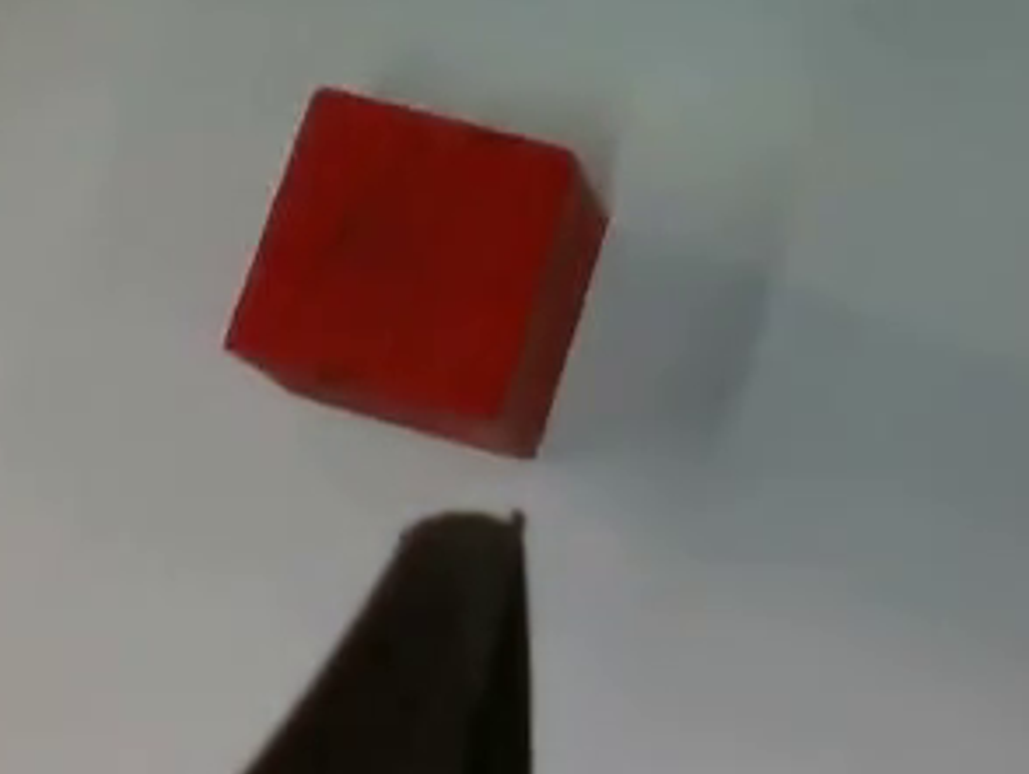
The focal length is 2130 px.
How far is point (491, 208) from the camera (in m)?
0.360
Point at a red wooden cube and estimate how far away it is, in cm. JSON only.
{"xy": [418, 285], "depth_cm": 35.7}
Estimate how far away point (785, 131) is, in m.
0.406
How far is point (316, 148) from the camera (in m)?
0.368
